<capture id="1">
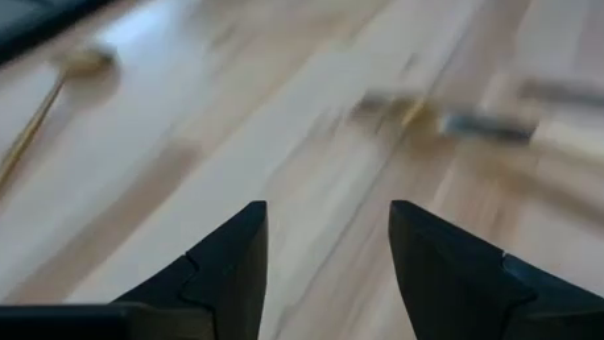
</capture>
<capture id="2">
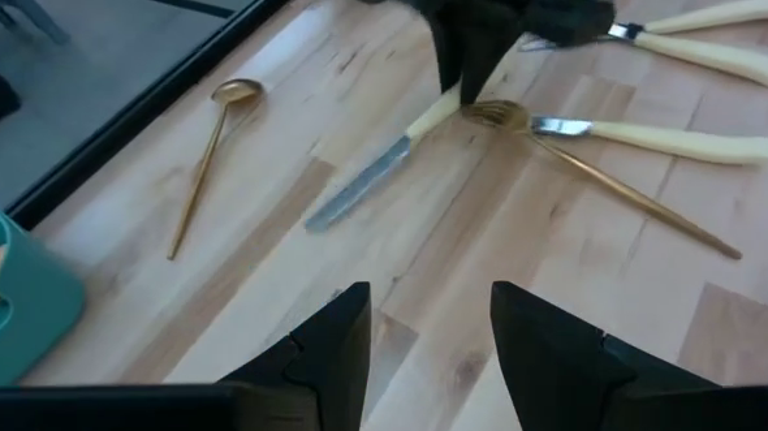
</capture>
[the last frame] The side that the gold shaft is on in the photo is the left.
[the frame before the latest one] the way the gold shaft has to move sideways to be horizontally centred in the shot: right.
